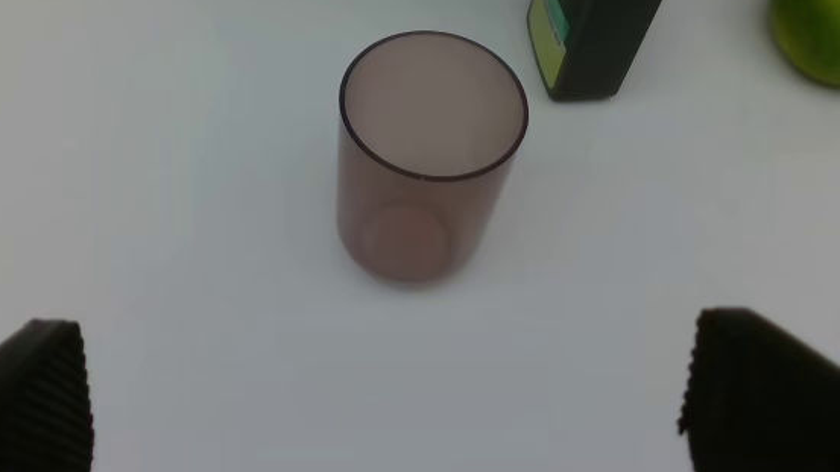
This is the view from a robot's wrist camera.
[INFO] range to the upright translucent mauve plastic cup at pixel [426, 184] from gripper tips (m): 0.20
